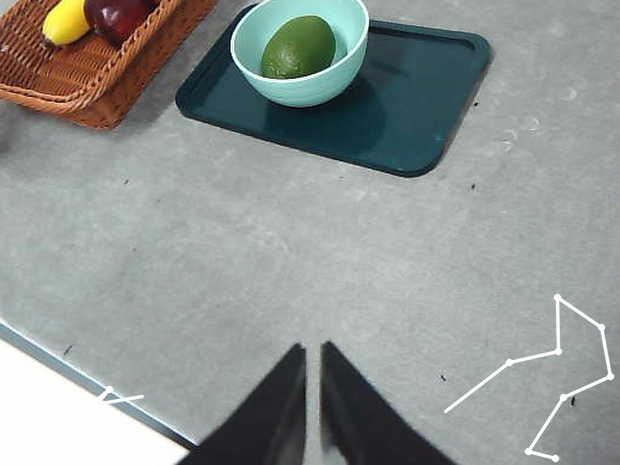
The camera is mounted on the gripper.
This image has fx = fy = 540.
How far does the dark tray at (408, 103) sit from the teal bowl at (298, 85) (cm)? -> 10 cm
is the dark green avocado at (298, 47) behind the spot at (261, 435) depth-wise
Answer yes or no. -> Yes
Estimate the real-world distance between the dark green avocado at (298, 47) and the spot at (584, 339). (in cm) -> 30 cm
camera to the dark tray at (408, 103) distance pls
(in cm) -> 46 cm
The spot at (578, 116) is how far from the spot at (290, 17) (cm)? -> 26 cm
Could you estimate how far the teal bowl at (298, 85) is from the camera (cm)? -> 43 cm
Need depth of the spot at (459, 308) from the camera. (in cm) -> 36 cm
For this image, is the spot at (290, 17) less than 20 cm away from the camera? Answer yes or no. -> No
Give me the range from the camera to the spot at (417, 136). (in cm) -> 44 cm
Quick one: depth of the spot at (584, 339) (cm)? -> 33 cm
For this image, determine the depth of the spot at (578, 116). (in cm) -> 42 cm
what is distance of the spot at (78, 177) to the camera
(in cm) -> 50 cm
